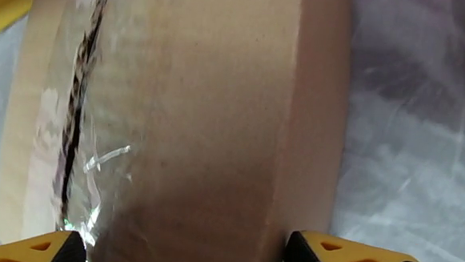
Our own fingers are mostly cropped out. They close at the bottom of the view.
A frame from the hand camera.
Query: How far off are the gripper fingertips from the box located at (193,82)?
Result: 48 millimetres
